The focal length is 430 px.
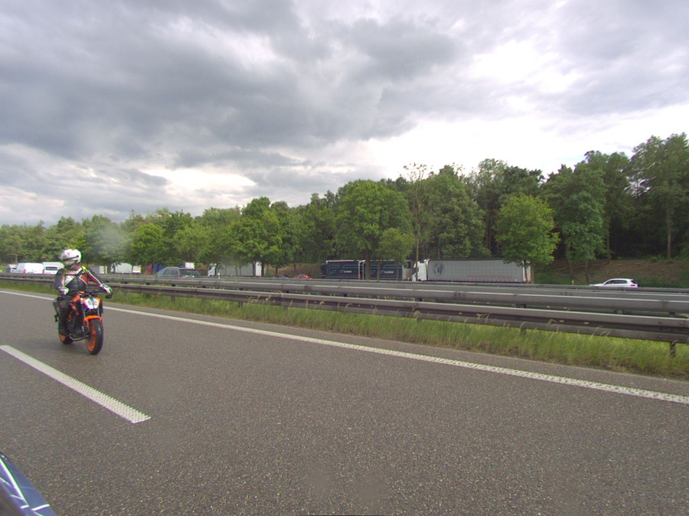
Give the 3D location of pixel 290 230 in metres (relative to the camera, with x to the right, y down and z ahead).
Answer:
(-8.07, -3.92, 63.52)

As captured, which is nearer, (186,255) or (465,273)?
(465,273)

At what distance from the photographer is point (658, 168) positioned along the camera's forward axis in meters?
55.6

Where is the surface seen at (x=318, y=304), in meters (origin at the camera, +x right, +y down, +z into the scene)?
(-0.60, 1.03, 9.82)

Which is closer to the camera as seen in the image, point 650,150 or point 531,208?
point 531,208

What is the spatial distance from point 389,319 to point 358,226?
37.7 m

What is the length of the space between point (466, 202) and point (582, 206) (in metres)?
16.2

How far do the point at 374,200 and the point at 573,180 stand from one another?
92.8 feet

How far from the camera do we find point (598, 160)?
6198cm

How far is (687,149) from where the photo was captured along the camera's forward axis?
53.7 m

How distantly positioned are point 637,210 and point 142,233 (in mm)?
87422

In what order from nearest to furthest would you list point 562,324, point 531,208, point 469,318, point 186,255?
point 562,324
point 469,318
point 531,208
point 186,255

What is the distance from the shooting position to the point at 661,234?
65428 millimetres

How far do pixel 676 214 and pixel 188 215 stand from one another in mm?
79497

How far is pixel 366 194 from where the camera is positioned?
46739 mm

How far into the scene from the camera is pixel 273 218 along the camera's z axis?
60021mm

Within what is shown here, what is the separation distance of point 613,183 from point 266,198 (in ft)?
174

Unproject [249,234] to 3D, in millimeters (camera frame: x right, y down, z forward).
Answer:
(-12939, -3122, 58270)

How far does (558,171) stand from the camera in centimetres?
7139

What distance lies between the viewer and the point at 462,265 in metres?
57.8

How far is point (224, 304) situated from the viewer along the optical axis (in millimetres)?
12250

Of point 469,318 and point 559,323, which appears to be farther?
point 469,318

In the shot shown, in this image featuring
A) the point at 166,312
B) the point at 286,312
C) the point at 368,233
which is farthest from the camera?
the point at 368,233
